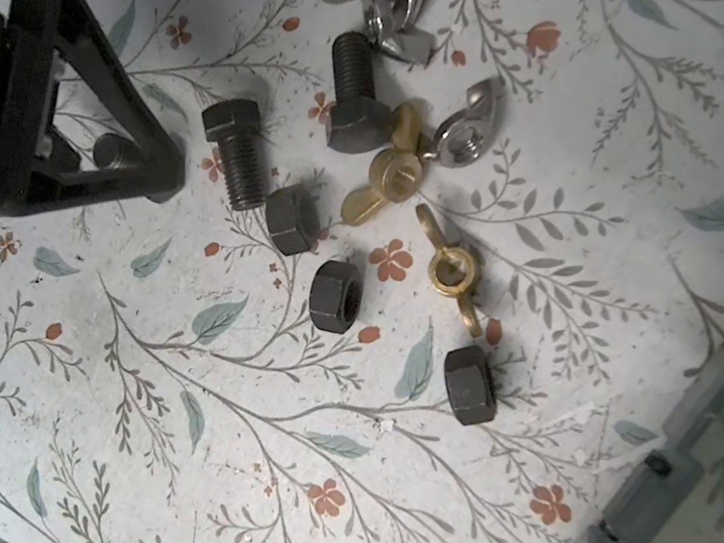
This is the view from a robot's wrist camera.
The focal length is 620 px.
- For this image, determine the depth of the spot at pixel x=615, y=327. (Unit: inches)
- Roughly 8.8 in
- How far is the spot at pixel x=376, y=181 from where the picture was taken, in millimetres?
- Roughly 239 mm
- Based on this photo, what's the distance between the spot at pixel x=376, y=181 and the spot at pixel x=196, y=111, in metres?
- Roughly 0.101 m
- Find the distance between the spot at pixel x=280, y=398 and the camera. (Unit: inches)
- Roughly 10.3 in
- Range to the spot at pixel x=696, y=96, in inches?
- Roughly 8.8 in
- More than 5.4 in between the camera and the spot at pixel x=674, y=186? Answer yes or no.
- Yes
